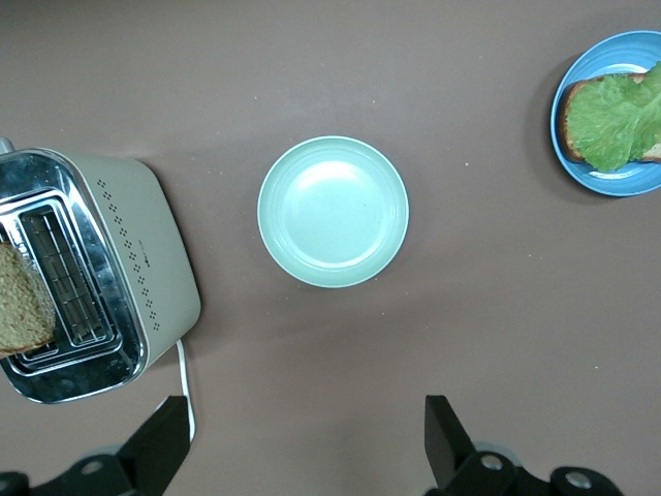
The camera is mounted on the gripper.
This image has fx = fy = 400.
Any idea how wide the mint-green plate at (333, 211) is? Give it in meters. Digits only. 0.200
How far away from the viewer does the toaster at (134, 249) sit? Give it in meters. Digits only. 0.423
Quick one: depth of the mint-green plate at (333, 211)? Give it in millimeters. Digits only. 543
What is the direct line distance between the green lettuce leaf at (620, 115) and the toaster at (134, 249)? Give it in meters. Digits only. 0.576
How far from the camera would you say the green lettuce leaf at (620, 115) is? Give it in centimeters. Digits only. 47.2
